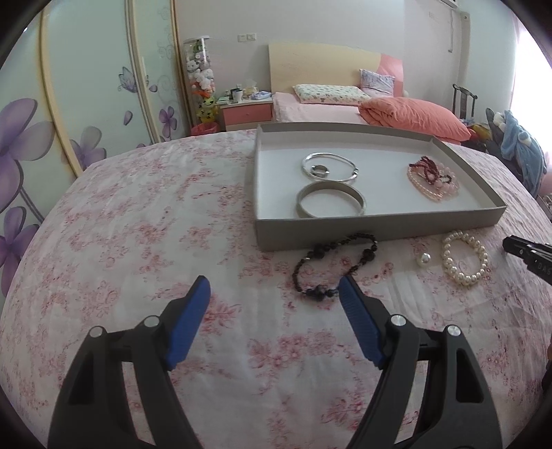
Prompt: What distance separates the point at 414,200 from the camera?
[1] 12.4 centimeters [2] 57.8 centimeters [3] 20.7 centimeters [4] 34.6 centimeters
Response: 3

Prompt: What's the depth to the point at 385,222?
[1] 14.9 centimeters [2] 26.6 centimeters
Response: 1

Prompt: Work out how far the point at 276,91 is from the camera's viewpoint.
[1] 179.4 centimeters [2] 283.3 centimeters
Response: 1

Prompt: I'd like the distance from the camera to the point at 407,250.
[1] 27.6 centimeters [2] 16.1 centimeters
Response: 2

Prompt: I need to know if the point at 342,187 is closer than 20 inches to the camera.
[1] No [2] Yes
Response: 2

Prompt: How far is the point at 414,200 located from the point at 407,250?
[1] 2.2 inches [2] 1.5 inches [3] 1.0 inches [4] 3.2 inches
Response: 4

